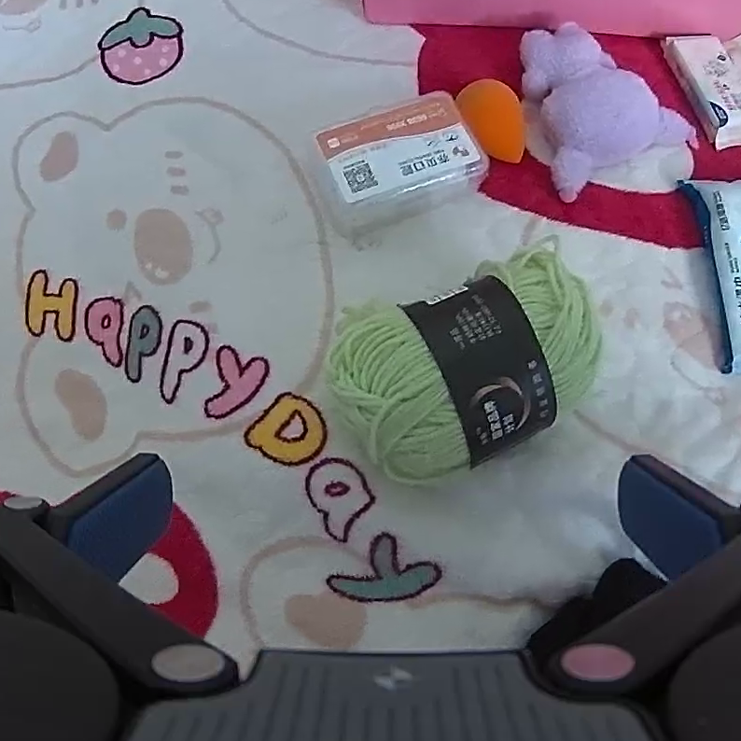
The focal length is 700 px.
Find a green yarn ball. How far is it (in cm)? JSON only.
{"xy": [467, 377], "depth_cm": 27.4}
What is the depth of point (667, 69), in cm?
44.5
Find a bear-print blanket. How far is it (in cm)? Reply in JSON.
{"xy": [56, 172], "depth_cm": 39.8}
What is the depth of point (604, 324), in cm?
35.6
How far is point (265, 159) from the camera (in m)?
0.41
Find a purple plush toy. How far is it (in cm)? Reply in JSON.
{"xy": [597, 111], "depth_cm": 38.3}
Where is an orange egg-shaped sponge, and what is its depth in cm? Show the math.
Position in the image: (490, 125)
Edge pixels: (474, 81), (522, 158)
Size in the image = √((522 − 474)² + (158 − 81)²) = 91 px
Real size ≈ 5.4 cm
Distance = focal length × real size / size in the image = 700 × 5.4 / 91 = 41.5 cm
